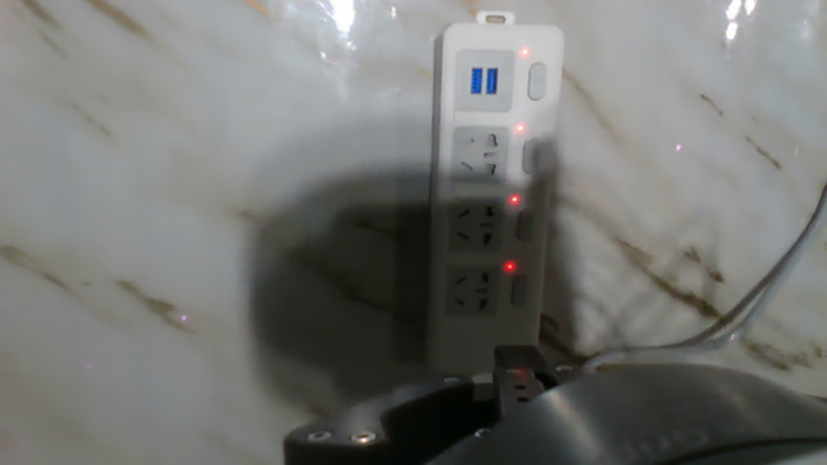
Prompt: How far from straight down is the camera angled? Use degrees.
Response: 14

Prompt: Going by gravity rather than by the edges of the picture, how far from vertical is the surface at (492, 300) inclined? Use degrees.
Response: 89

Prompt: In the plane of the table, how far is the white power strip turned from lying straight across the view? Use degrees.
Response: 88

